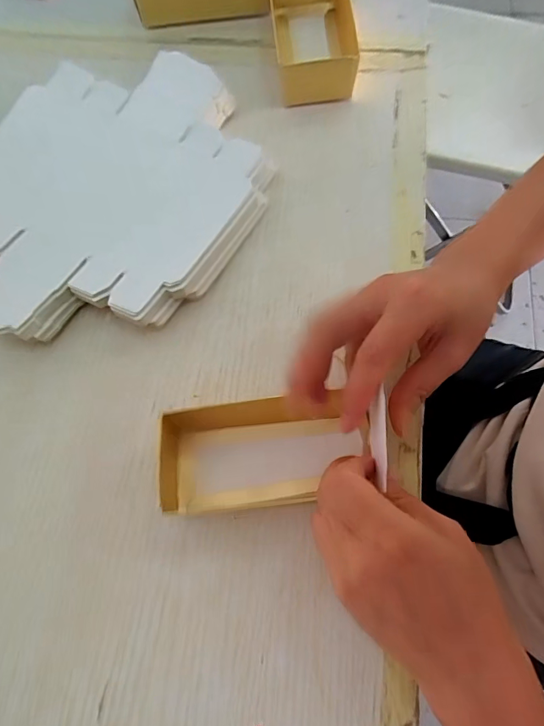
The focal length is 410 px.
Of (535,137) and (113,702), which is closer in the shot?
(113,702)

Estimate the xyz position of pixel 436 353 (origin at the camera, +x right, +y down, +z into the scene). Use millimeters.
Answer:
(85, -2, 210)

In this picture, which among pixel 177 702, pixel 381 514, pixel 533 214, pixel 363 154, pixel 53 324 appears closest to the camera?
pixel 381 514

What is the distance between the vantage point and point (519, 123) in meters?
0.852

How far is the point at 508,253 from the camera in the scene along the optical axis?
9.84 inches

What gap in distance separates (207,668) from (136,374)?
184 mm

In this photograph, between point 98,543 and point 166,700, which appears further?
point 98,543

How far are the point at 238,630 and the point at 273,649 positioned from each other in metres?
0.022

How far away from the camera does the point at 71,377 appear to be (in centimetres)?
28.7

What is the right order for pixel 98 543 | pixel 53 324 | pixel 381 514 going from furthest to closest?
pixel 53 324 > pixel 98 543 > pixel 381 514

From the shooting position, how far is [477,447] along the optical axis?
13.50 inches

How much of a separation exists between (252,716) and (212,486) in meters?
0.124

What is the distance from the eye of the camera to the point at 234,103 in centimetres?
37.9

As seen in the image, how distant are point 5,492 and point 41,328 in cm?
10.7

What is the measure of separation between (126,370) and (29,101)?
8.77 inches

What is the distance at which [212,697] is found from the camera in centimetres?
19.1

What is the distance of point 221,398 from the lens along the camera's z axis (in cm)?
27.1

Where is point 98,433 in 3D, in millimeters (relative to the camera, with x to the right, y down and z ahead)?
(-111, 50, 269)

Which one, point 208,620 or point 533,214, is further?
point 533,214

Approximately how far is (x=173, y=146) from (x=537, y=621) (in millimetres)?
453

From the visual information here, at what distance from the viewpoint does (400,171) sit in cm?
34.6

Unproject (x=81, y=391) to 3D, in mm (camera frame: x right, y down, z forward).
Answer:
(-126, 24, 283)

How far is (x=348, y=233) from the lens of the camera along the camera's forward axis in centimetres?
32.4
